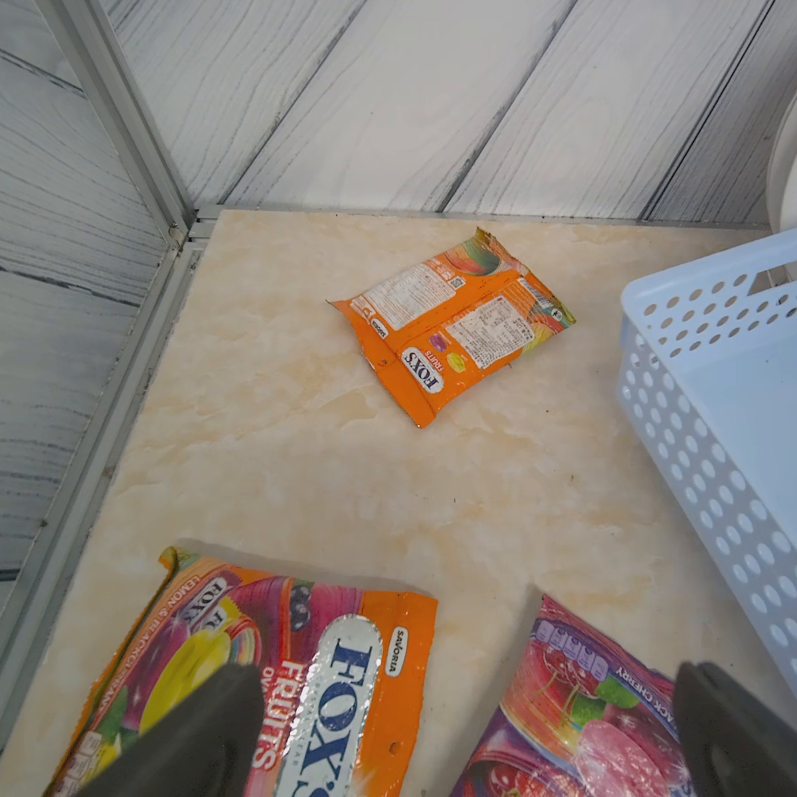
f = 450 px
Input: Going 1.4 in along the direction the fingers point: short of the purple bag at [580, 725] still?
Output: Yes
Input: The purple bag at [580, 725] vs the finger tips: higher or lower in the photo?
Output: Lower
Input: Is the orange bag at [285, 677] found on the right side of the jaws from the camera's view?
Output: No
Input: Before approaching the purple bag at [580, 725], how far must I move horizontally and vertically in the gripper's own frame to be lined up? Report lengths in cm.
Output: 6.4 right and 14.4 down
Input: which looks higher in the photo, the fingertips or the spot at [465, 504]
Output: The spot at [465, 504]
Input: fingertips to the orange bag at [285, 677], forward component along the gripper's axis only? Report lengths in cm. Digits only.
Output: 8.3
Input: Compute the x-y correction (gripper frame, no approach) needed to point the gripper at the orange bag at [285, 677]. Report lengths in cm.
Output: 8.5 left and 12.2 down
